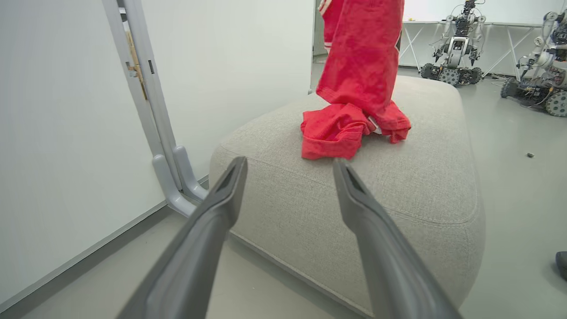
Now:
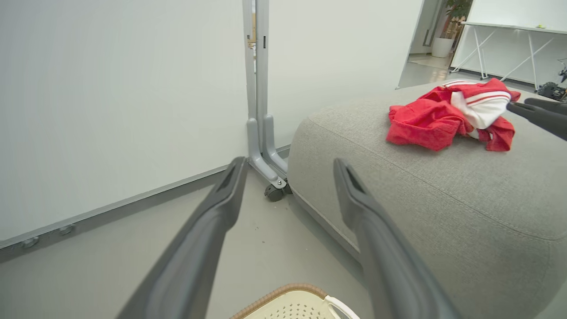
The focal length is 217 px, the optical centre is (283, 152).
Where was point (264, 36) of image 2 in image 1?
[149, 60]
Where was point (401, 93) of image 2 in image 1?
[308, 100]
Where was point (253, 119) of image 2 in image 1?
[160, 156]
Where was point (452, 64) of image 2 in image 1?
hidden
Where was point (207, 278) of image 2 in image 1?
on the gripper
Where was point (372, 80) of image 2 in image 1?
[283, 87]
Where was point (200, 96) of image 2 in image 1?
[78, 146]
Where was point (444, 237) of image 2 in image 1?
hidden
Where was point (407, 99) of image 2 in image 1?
[315, 105]
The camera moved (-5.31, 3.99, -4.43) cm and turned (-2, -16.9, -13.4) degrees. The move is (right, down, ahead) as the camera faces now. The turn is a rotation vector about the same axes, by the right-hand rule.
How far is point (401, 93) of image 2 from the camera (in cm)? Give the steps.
Match in image 1: (308, 100)
Lens distortion: small
With the camera's turn undone = (308, 100) rotated by (2, 16.9, 13.4) degrees = (391, 103)
Parallax in x = 391 − 401 = -10 px
Pixels from centre = 391 − 283 = 108 px
Depth = (focal length × move right − pixels from centre × move ahead) / parallax = (217 × (-5.31) − 108 × (-4.43)) / (-10) = (-1152.27 − (-478.44)) / (-10) = -673.83 / (-10) = 67.4 cm
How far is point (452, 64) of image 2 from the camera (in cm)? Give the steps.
Match in image 1: hidden, so can't triangulate
Depth ≈ 331.0 cm
